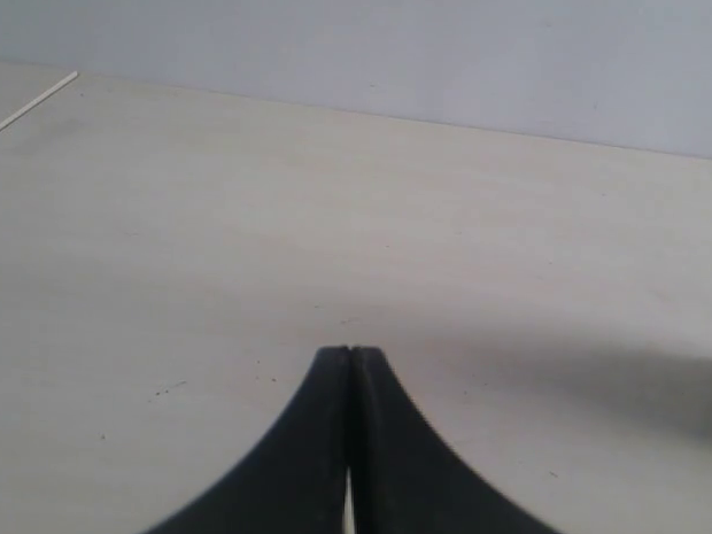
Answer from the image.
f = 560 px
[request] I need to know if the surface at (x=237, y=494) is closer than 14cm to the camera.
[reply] Yes
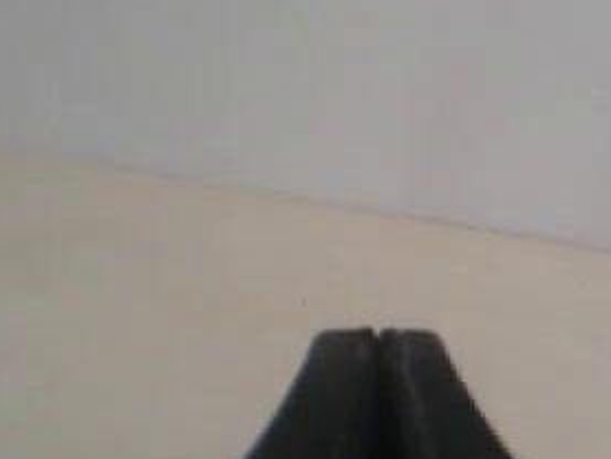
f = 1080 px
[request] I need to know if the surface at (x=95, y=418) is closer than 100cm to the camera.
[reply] Yes
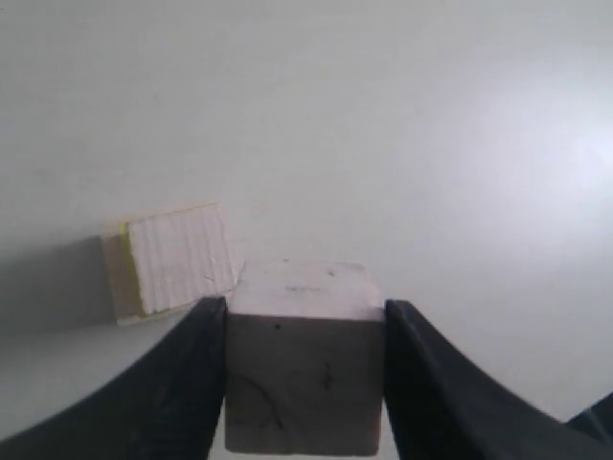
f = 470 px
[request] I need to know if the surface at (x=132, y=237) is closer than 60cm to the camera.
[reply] Yes
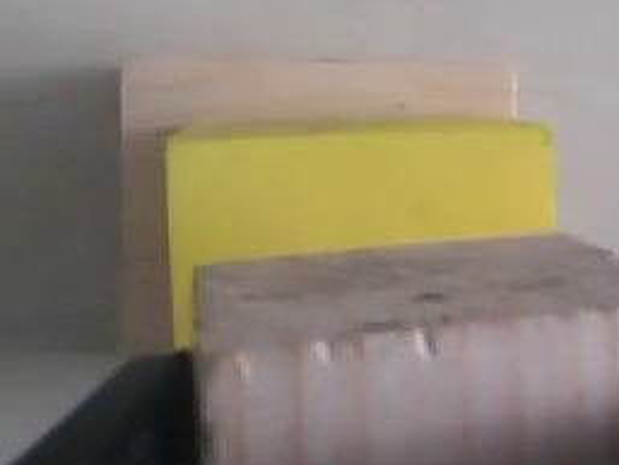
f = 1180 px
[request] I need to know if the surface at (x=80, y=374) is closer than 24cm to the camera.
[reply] No
